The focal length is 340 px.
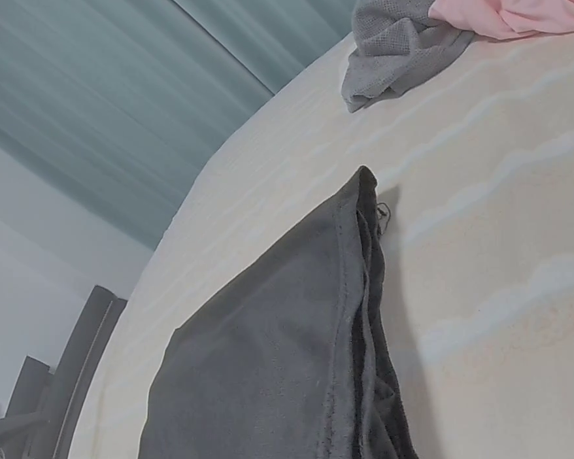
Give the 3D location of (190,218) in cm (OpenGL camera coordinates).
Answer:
(-25.0, 3.4, -92.6)

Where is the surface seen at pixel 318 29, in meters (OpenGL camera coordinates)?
(0.085, 0.865, -1.442)

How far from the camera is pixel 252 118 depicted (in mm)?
1393

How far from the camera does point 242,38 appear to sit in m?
1.551

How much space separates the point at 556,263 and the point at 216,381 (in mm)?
245

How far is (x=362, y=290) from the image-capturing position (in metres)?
0.166

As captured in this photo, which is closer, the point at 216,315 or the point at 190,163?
the point at 216,315

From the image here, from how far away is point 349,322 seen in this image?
0.512 feet

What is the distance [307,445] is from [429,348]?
7.7 centimetres

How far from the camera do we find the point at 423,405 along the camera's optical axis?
110 millimetres

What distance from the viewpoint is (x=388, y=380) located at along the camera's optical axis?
0.418 feet

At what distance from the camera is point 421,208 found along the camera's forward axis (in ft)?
0.629

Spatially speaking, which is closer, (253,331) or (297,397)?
(297,397)

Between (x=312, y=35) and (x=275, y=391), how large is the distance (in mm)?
1590

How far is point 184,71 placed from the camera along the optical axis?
1.721m

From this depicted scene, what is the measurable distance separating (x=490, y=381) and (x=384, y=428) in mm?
47

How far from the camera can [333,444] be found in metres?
0.120

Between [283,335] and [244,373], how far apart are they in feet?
0.145

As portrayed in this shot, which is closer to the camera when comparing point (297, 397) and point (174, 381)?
point (297, 397)

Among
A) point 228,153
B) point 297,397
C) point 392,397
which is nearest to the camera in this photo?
point 392,397

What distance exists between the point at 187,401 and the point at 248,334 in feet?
0.321

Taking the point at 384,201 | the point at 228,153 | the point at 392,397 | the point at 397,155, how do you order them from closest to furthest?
the point at 392,397, the point at 384,201, the point at 397,155, the point at 228,153

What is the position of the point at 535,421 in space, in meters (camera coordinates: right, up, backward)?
(0.075, -0.057, -0.073)
